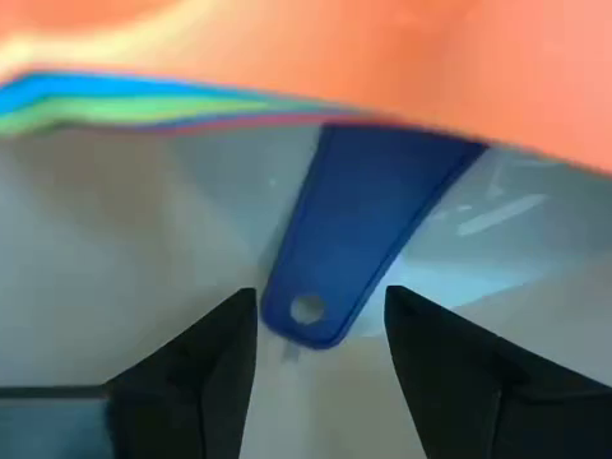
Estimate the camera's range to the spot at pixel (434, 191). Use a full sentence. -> The spot at pixel (434, 191) has a depth from the camera of 11.8 cm.
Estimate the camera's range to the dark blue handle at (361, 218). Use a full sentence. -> The dark blue handle at (361, 218) has a depth from the camera of 12.3 cm.
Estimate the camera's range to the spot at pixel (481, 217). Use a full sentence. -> The spot at pixel (481, 217) has a depth from the camera of 12.1 cm.
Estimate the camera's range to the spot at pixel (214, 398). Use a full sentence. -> The spot at pixel (214, 398) has a depth from the camera of 6.3 cm.
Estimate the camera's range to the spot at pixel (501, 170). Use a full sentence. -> The spot at pixel (501, 170) has a depth from the camera of 11.4 cm.
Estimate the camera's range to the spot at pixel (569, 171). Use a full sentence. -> The spot at pixel (569, 171) has a depth from the camera of 11.2 cm.
